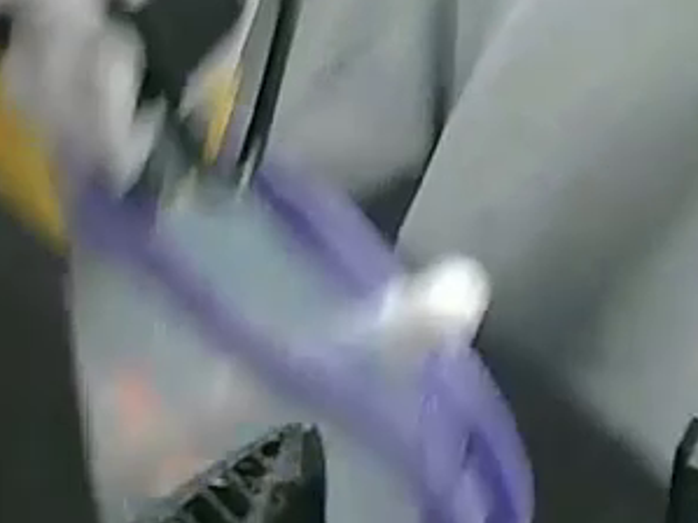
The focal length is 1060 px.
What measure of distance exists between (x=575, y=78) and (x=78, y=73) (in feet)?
1.490

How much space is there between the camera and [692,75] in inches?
21.96

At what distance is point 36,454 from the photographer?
0.396m

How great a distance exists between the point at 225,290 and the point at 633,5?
16.93 inches

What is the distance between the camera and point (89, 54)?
179 mm

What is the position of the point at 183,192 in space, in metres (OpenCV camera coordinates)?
(-0.033, -0.014, 0.213)

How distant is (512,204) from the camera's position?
64.0cm

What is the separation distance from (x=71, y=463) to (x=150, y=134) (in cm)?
23.4

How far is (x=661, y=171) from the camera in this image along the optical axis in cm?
58.6

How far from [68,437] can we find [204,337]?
0.721 feet

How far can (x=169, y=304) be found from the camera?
0.211 meters

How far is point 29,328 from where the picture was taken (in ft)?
1.472

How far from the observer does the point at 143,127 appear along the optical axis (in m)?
0.194

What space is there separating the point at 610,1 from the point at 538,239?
14.7 centimetres

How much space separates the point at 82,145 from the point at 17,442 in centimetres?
23.1

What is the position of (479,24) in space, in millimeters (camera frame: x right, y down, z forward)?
(80, -145, 645)

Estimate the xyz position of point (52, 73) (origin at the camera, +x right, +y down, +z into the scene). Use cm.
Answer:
(-5.1, -3.2, 18.6)

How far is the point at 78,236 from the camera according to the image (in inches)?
8.61
